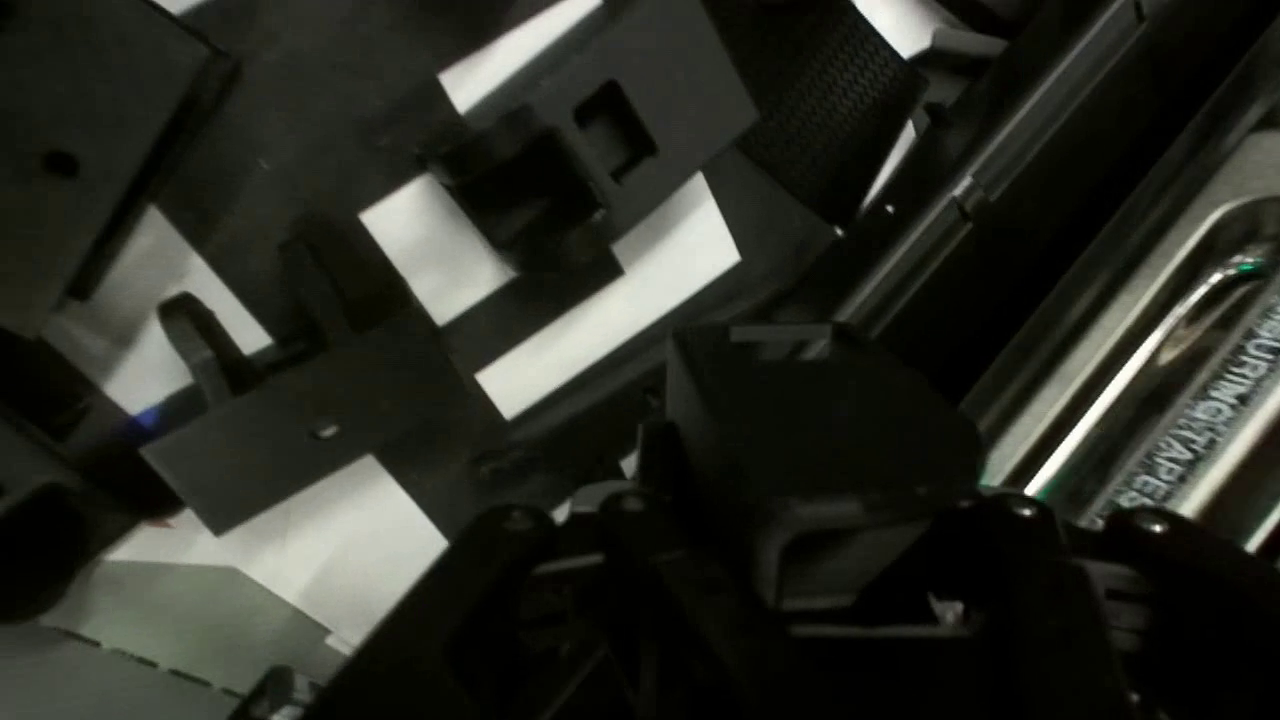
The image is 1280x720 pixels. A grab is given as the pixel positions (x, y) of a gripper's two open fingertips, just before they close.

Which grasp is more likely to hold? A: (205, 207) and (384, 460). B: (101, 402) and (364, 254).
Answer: A

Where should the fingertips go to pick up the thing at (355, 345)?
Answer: [[251, 296], [390, 450]]

